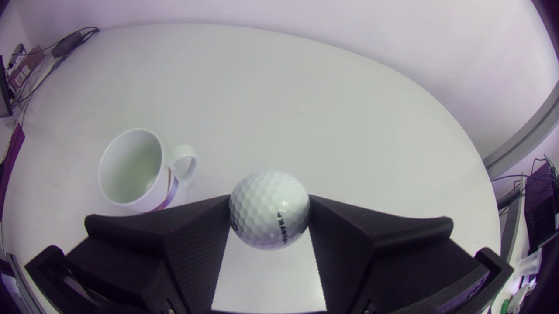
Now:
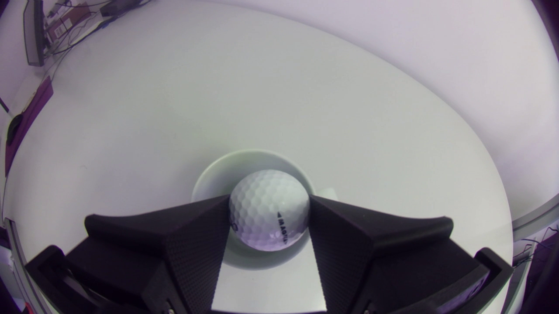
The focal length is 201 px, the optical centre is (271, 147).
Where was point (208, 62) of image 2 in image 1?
[133, 79]
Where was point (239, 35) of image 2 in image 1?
[158, 50]
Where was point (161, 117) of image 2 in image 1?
[102, 132]
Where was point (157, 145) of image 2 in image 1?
[100, 153]
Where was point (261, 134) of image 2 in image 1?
[168, 126]
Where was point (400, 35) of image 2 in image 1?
[300, 7]
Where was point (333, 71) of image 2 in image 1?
[233, 58]
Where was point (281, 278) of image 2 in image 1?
hidden
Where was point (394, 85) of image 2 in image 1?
[298, 54]
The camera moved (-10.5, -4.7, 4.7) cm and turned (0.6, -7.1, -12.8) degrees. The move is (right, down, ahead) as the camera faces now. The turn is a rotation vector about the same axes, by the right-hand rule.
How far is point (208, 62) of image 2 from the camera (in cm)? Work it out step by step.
In image 1: (133, 79)
Lens distortion: too large to triangulate
Depth ~ 33.6 cm
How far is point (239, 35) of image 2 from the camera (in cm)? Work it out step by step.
In image 1: (158, 50)
Lens distortion: too large to triangulate
Depth ~ 38.9 cm
